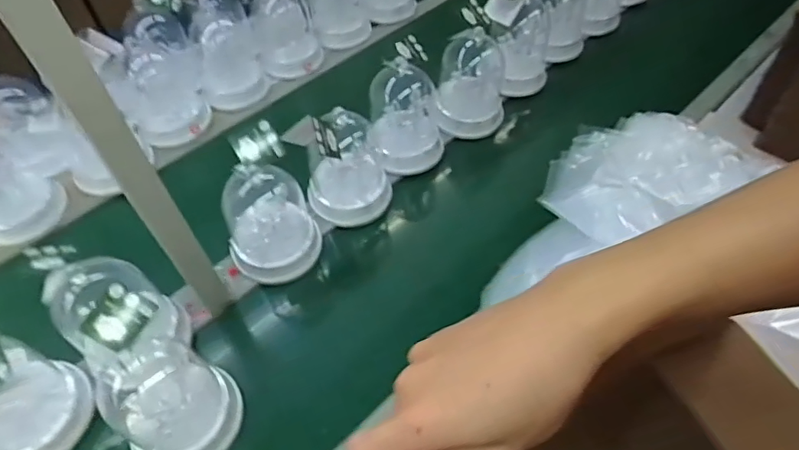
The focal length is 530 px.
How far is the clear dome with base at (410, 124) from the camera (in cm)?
102.7
